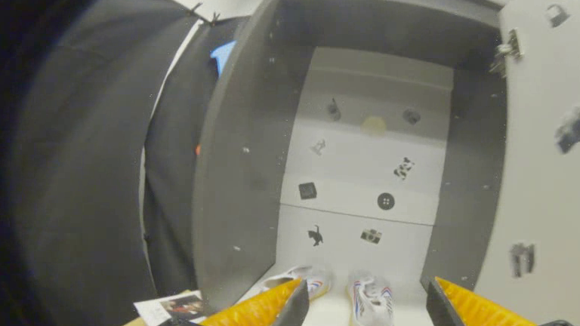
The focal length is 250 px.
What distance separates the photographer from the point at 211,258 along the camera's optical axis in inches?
10.92

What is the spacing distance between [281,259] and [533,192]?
1.703ft

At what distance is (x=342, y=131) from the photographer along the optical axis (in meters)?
0.530

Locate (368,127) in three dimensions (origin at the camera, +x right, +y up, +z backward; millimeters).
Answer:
(165, 90, -516)

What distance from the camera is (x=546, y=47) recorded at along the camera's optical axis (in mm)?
120

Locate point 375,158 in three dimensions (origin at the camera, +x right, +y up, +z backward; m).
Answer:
(0.180, 0.012, -0.503)

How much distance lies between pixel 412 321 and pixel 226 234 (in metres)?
0.320

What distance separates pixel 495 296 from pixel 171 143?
1.075 m

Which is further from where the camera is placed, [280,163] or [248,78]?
[280,163]

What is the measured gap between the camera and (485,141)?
10.77 inches

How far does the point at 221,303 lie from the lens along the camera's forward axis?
28.9 cm

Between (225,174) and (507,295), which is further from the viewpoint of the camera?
(225,174)

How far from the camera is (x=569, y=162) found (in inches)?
3.91

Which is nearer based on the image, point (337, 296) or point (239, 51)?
point (239, 51)

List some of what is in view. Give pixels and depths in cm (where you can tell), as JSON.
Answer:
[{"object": "paper card", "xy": [171, 308]}, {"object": "shoe cabinet", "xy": [239, 162], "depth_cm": 34.3}]

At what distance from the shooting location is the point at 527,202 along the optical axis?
150 mm

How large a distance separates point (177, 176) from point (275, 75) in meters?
0.695

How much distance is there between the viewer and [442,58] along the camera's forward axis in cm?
43.6
